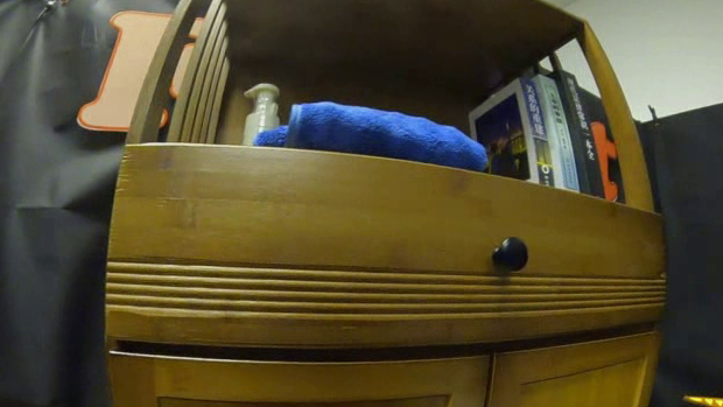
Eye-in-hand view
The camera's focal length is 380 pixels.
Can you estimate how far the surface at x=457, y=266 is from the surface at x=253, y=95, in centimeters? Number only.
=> 37.8
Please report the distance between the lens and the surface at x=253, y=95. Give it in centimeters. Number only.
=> 47.1
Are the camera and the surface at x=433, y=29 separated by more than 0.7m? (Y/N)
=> N.
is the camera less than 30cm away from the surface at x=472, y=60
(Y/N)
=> N.
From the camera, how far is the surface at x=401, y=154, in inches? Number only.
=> 10.8
